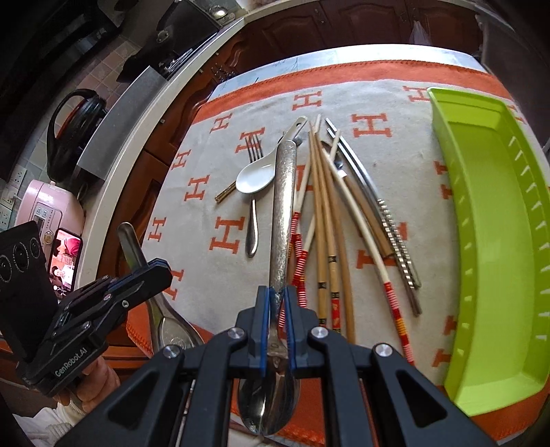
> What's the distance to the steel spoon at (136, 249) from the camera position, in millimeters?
123 millimetres
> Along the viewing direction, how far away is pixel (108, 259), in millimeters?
360 millimetres
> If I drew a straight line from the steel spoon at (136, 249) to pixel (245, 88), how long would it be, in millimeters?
416 millimetres
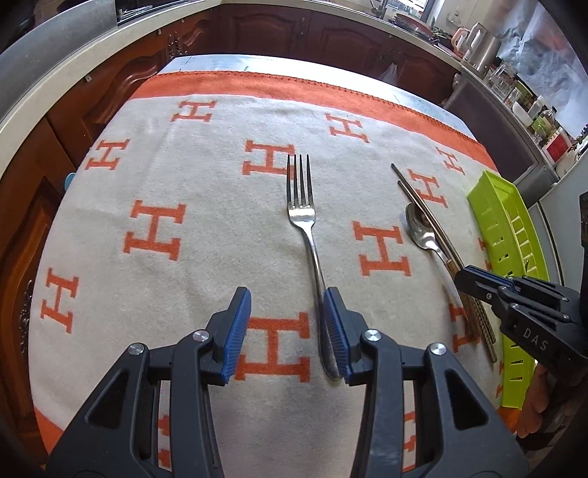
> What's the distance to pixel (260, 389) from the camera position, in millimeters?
110 millimetres
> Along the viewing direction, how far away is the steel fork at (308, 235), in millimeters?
162 millimetres
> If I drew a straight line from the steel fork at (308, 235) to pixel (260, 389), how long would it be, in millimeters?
109 millimetres
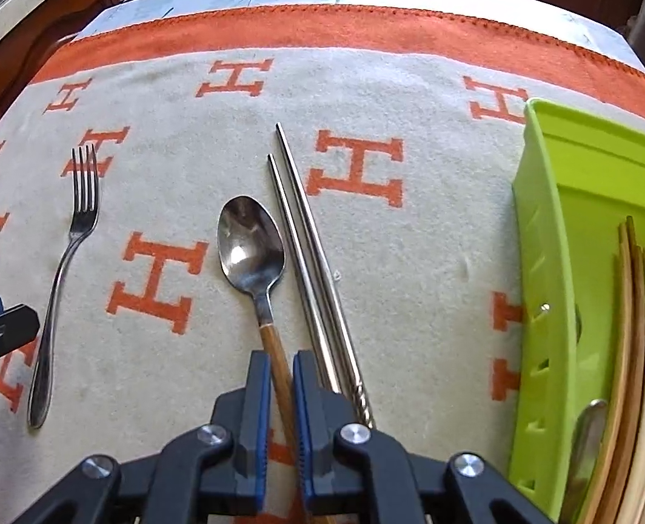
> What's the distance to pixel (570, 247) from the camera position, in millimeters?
151 millimetres
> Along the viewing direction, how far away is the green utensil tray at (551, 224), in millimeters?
113 millimetres
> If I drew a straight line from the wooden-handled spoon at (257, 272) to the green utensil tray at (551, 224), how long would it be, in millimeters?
118 millimetres
